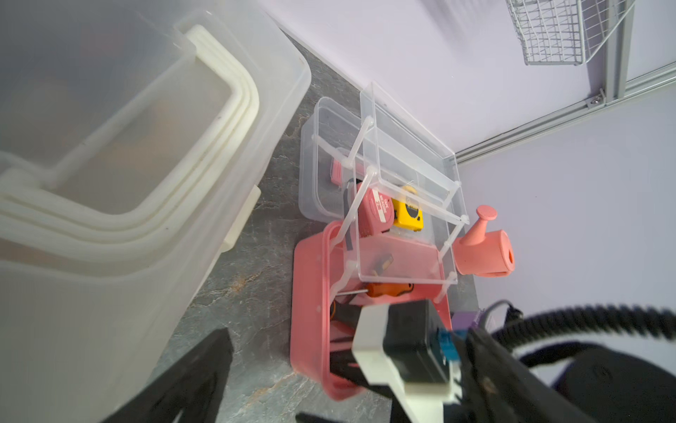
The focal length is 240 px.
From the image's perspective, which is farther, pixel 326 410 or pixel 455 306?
pixel 455 306

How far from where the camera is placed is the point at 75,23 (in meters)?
0.20

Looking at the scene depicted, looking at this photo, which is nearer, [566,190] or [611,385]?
[611,385]

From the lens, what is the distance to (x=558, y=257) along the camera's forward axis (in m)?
0.61

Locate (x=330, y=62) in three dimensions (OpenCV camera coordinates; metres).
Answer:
(-0.017, -0.267, 0.461)

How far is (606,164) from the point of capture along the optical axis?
59.1 cm

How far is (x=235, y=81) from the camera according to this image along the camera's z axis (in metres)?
0.14

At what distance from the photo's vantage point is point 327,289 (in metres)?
0.22

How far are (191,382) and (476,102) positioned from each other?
73.6 cm

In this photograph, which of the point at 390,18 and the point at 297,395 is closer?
the point at 297,395

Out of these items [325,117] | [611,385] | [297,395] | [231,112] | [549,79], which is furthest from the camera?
[549,79]

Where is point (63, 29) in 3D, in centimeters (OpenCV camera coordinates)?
(-22.7, -13.8, 19.4)

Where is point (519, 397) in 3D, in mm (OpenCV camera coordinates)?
(50, 49, 65)

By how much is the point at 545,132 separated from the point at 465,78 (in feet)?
1.14

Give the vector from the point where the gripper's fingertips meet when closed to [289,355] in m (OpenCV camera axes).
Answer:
(-0.055, 0.101, 0.166)

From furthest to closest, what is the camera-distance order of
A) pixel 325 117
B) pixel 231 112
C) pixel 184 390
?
pixel 325 117
pixel 231 112
pixel 184 390

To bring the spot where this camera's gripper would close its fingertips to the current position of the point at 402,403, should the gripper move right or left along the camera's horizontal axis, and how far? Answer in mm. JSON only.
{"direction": "right", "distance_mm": 35}

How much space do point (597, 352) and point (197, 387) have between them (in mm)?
162

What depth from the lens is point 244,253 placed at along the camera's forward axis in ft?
0.83

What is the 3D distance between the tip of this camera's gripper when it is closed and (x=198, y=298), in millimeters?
177

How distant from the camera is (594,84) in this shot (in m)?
0.57

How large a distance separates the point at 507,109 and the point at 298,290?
712 mm

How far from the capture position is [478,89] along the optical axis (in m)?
0.57

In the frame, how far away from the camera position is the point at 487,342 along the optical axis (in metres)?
0.08

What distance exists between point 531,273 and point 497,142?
0.37 m

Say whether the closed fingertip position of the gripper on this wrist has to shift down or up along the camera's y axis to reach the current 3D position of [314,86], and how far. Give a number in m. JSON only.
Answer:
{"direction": "up", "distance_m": 0.245}

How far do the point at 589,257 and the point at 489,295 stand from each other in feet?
0.79
